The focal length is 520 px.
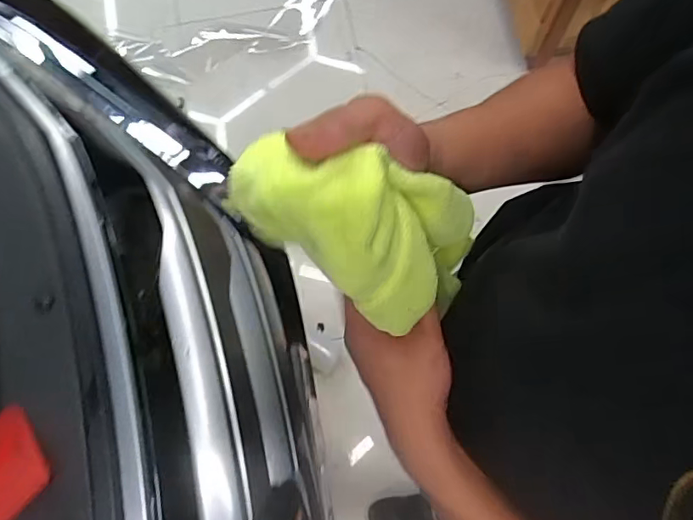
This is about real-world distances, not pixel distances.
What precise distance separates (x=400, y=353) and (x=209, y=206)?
0.373 meters

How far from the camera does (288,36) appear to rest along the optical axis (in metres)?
1.806

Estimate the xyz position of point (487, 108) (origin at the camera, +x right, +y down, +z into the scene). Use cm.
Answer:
(10.8, -11.6, 40.1)

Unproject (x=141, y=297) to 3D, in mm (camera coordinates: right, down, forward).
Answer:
(-210, 39, 531)

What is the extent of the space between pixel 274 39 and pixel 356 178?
1708mm

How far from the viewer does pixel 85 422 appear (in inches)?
18.27

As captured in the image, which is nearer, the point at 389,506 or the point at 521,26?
the point at 389,506

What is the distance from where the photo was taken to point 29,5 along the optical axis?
0.724 metres

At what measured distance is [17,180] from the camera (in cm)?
51.1

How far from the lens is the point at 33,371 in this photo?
459 mm

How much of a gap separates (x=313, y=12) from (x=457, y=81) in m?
0.578

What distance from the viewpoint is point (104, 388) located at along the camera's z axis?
47.8 cm

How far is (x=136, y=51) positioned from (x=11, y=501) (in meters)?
1.649

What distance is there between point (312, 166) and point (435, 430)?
219 mm

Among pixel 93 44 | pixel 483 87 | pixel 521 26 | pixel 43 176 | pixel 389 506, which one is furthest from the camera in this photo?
pixel 483 87

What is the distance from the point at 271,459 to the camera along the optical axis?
0.578m

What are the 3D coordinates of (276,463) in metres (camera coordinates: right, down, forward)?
(-0.078, 0.226, 0.578)

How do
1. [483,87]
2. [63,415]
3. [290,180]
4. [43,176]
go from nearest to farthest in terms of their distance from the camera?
[290,180]
[63,415]
[43,176]
[483,87]

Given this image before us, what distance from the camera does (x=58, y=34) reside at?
0.708m

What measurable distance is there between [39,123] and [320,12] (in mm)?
1531

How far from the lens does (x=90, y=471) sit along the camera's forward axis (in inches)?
17.73

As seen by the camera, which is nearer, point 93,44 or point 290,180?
point 290,180
